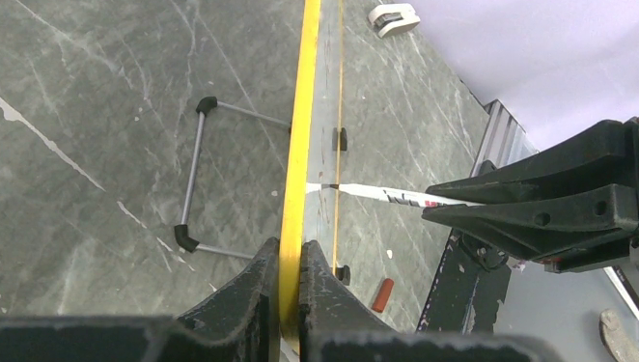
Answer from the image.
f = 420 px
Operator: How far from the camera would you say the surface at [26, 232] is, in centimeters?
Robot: 27.9 centimeters.
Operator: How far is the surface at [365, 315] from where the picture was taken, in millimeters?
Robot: 81 millimeters.
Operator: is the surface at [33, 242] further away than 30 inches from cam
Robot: Nope.
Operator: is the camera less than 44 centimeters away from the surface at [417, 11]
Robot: Nope.
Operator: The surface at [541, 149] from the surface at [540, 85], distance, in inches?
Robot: 5.6 inches.
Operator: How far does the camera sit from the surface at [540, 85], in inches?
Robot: 30.3 inches.
